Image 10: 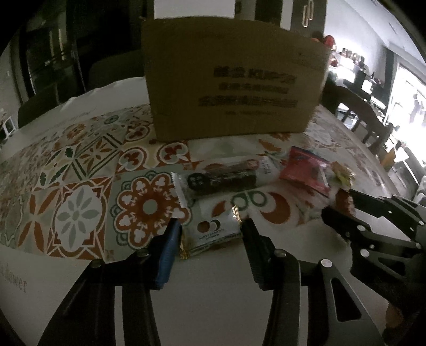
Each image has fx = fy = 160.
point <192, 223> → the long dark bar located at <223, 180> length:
4.7 centimetres.
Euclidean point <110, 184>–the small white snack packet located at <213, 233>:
12.5 centimetres.
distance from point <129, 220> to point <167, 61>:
15.0 centimetres.
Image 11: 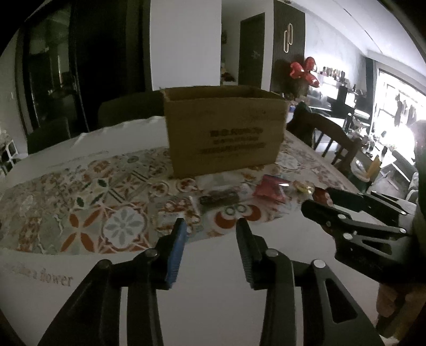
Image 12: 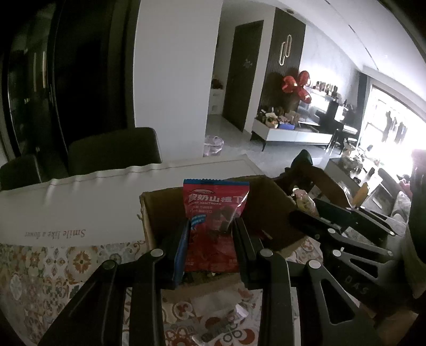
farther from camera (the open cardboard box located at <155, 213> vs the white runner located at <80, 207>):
The white runner.
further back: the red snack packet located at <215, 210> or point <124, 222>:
Point <124, 222>.
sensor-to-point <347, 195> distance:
121.6 centimetres.
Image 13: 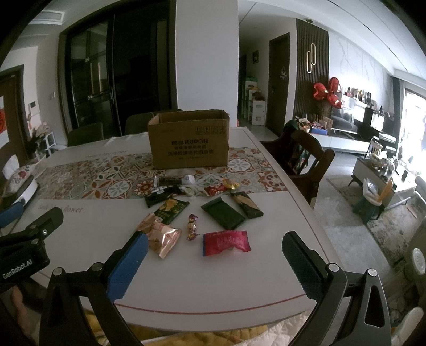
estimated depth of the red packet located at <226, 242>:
25.1 centimetres.
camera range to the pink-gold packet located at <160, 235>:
25.9 centimetres.
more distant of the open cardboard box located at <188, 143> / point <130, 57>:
Point <130, 57>.
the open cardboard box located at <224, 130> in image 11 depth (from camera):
26.8 centimetres.
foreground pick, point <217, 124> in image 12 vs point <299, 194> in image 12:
Point <299, 194> in image 12.
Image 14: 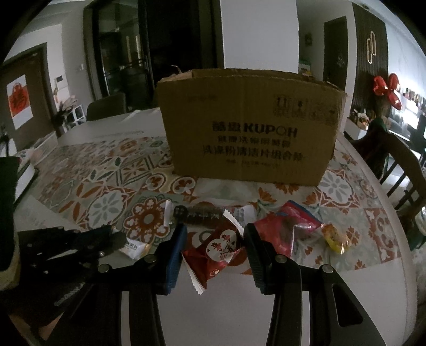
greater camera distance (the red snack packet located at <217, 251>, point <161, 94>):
Point <161, 94>.
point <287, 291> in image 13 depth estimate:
19.7 centimetres.
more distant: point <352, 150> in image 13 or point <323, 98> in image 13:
Point <352, 150> in image 13.
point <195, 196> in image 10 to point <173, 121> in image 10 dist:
9.2 centimetres.
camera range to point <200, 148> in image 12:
151.2 centimetres.
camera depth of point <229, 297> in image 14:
12.6 centimetres.
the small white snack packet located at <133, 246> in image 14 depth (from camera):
16.2 centimetres.
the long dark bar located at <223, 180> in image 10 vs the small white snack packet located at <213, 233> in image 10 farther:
The long dark bar.
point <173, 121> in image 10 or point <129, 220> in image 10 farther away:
Point <173, 121> in image 10.
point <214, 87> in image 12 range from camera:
314.3 centimetres.
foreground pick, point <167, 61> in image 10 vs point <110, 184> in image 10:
Point <167, 61> in image 10.
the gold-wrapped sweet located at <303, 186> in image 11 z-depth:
27.3 centimetres.
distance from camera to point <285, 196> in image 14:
21.5 centimetres.
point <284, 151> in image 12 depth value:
244.3 centimetres.
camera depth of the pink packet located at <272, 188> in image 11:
26.3 centimetres.
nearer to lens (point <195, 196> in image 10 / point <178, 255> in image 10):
Point <178, 255> in image 10.
